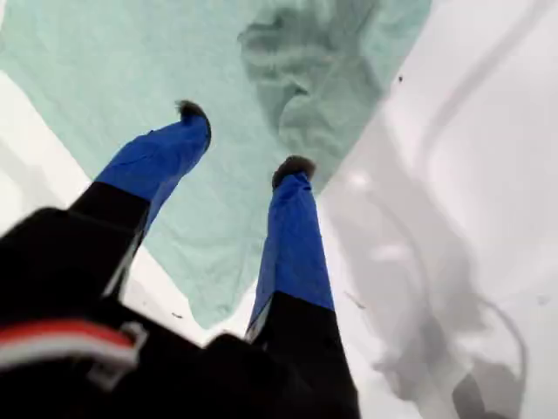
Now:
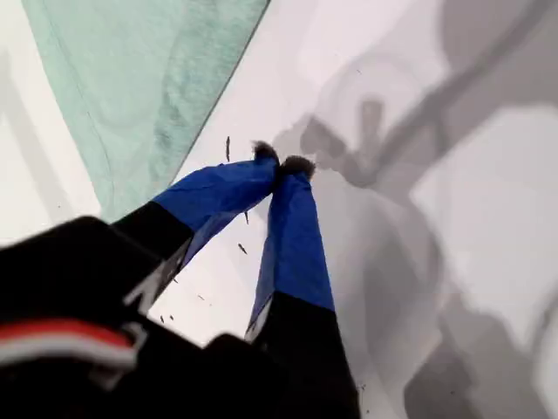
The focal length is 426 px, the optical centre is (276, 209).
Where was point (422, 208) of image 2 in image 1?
[466, 283]
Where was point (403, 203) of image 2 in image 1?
[453, 281]
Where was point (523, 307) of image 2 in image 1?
[529, 332]
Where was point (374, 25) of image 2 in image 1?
[429, 190]
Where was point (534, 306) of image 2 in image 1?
[535, 331]
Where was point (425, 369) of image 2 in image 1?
[473, 368]
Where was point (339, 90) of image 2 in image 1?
[405, 219]
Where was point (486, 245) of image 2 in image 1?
[506, 303]
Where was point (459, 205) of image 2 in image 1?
[489, 283]
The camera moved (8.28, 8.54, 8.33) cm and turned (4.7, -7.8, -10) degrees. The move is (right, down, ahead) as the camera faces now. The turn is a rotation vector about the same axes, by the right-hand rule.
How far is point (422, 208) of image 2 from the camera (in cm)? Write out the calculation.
In image 1: (466, 283)
Lens distortion: small
Without the rotation = (466, 283) rotated by (-4.7, 7.8, 10) degrees = (524, 367)
Disparity in y = 367 - 208 = 159 px
Pixels from centre = 367 - 209 = 158 px
Depth = (focal length * move down - pixels from centre * move ahead) / disparity = (426 * 8.54 - 158 * 8.33) / 159 = (3638.04 - 1316.14) / 159 = 2321.9 / 159 = 14.6 cm
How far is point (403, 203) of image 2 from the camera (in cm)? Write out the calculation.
In image 1: (453, 281)
Lens distortion: small
Without the rotation = (453, 281) rotated by (-4.7, 7.8, 10) degrees = (510, 362)
Disparity in y = 362 - 203 = 159 px
Pixels from centre = 362 - 209 = 153 px
Depth = (focal length * move down - pixels from centre * move ahead) / disparity = (426 * 8.54 - 153 * 8.33) / 159 = (3638.04 - 1274.49) / 159 = 2363.55 / 159 = 14.9 cm
